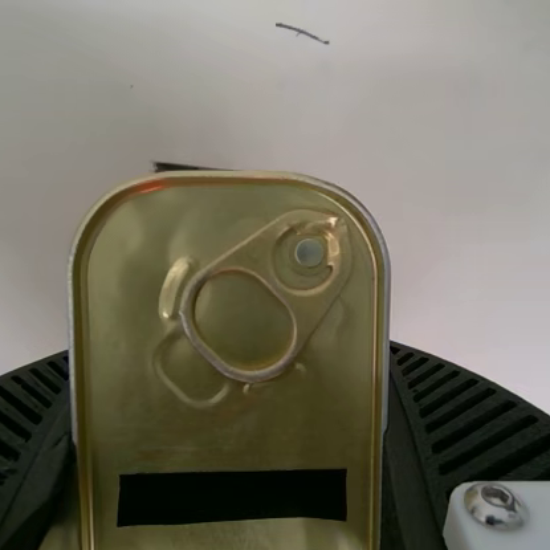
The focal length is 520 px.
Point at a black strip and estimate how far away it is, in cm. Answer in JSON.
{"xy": [233, 498], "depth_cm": 9.3}
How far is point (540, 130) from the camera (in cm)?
21.7
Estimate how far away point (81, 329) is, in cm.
9.0
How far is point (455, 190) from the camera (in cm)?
21.3
